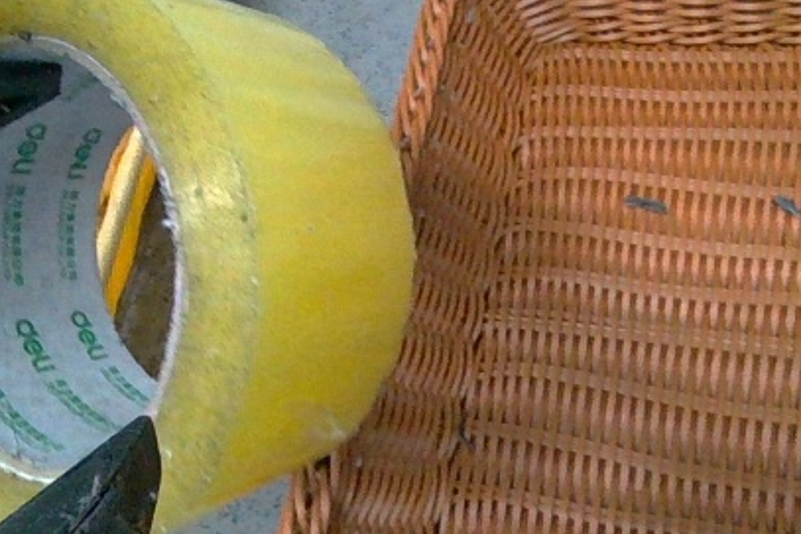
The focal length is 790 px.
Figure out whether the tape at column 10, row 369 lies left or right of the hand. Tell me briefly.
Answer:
Looks like left.
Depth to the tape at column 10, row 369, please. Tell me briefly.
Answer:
It's about 0.171 m away.
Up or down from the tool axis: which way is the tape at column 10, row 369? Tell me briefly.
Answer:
It's down in the gripper's frame.
